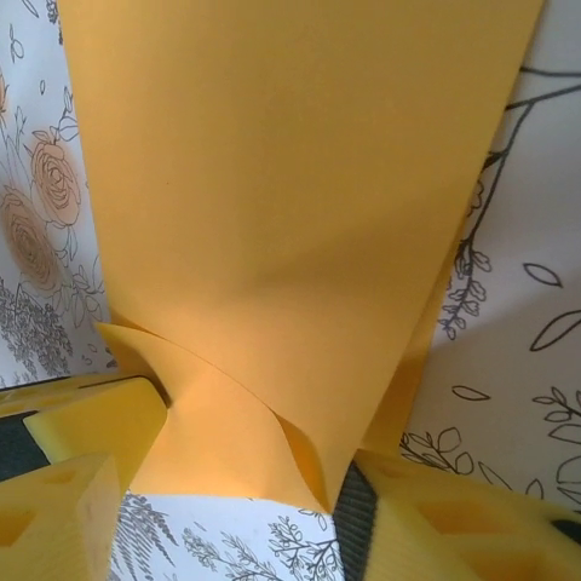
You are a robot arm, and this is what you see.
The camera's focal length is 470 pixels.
[INFO] range to the orange-yellow paper near 286,150: 8.2 centimeters
[INFO] the orange-yellow paper near 286,150 in-plane gripper correction: Right: 1.0 centimeters and up: 5.9 centimeters
